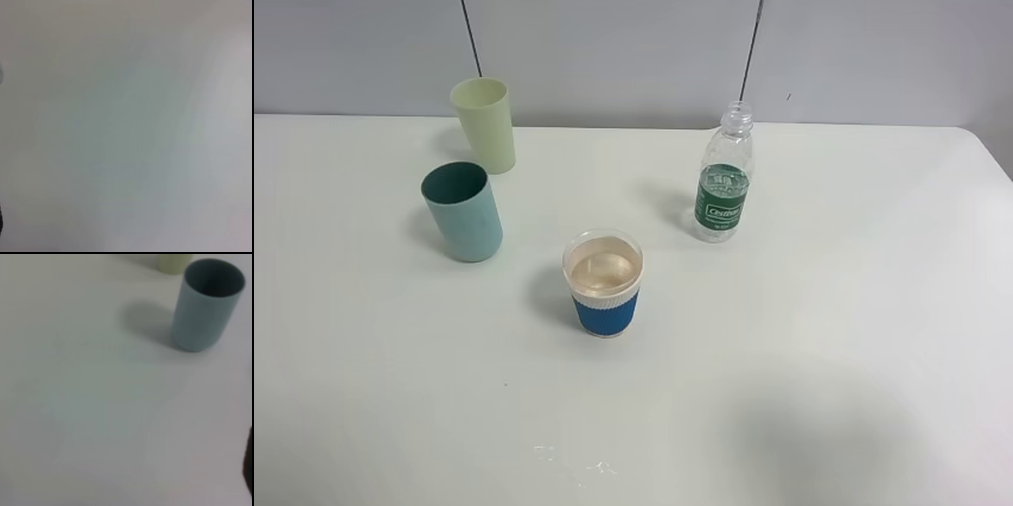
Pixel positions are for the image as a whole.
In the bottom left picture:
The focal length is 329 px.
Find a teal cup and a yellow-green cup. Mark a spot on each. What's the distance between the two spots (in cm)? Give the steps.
Teal cup: at (205, 304), depth ≈ 38.3 cm
Yellow-green cup: at (175, 258), depth ≈ 51.9 cm
Offset across the image ≈ 10.1 cm
Depth offset = 51.9 − 38.3 = 13.6 cm
Total distance = √(offset across the image² + depth offset²) = √(10.1² + 13.6²) = 16.9 cm
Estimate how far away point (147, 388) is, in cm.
41.4
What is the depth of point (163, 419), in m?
0.385
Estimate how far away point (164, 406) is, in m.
0.397
